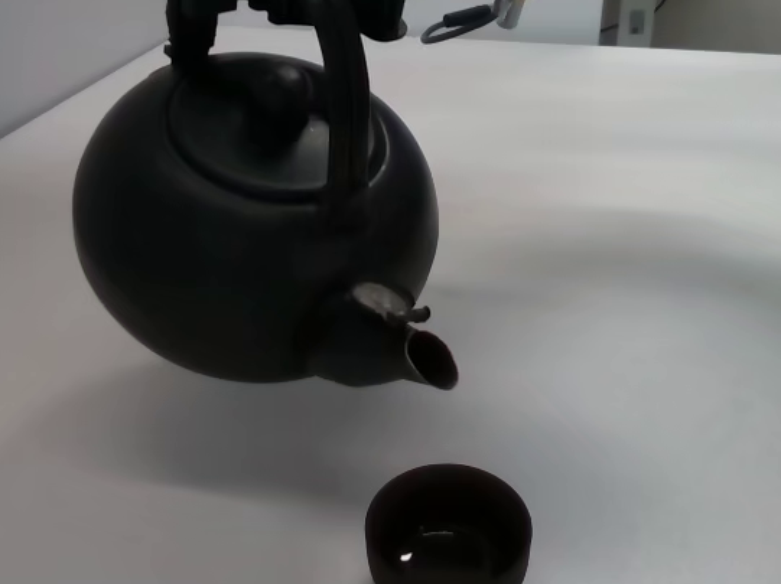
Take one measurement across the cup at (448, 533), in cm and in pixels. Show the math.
True size ~ 5.2 cm
Edges: (365, 533), (531, 533)
Apparent size = 531 - 365 = 166 px
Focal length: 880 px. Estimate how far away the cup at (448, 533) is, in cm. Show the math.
Depth = focal length * true size / apparent size = 880 * 5.2 / 166 = 27.6 cm
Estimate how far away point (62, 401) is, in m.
0.376
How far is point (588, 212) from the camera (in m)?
0.519
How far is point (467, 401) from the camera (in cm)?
37.1
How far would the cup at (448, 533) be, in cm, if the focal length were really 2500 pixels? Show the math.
Depth = focal length * true size / apparent size = 2500 * 5.2 / 166 = 78.3 cm
